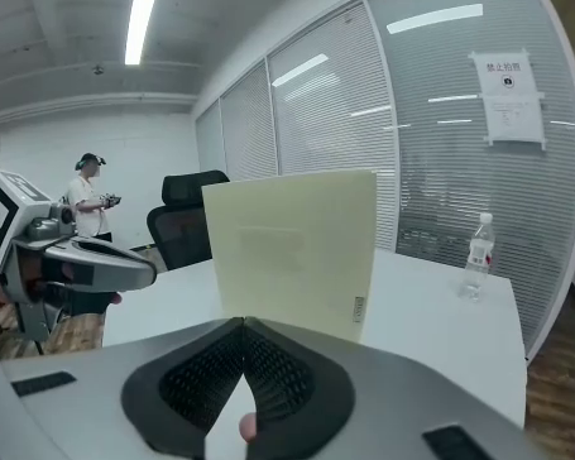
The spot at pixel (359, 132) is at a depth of 1233 millimetres.
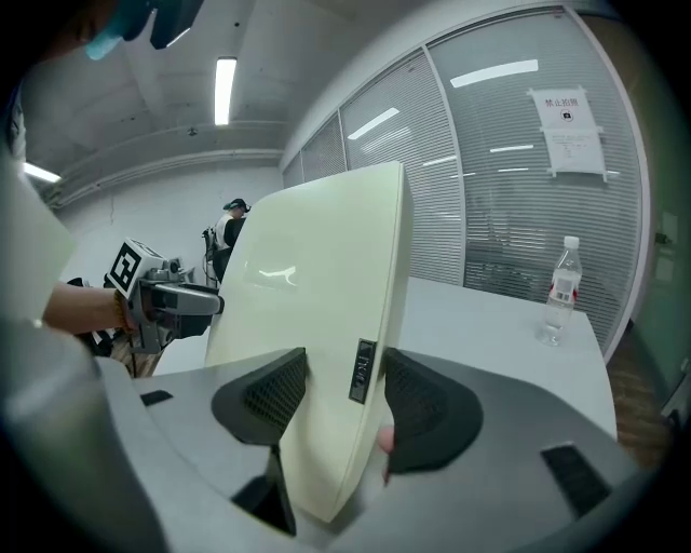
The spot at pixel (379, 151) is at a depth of 1209 millimetres.
